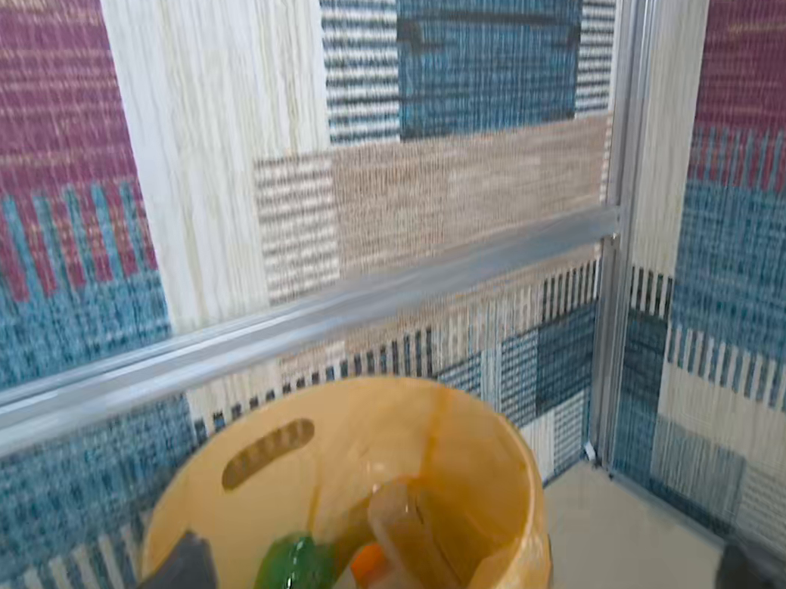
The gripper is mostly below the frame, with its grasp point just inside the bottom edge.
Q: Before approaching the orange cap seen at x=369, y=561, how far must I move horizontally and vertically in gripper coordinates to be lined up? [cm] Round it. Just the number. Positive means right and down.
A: -8, 32
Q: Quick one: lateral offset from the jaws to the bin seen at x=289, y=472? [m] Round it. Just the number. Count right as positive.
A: -0.16
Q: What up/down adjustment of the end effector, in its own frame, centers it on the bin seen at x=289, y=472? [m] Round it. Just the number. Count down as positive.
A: 0.28
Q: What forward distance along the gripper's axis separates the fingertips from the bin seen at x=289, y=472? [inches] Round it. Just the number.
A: 11
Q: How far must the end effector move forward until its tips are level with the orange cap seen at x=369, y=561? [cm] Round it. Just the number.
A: 23
